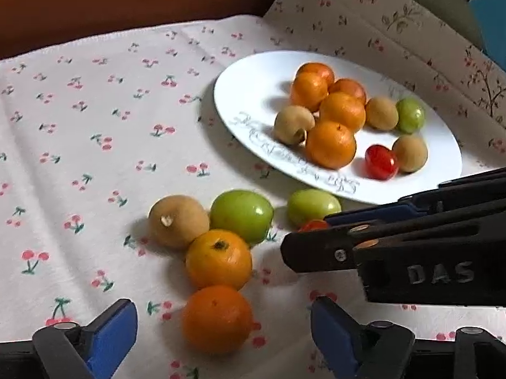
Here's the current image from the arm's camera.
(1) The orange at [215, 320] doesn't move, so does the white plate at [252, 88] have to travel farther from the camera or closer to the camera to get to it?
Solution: closer
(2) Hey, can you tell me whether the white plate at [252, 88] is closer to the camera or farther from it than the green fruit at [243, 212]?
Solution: farther
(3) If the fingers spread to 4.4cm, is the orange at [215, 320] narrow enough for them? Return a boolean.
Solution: True
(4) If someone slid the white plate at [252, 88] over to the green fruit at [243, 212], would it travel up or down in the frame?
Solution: down
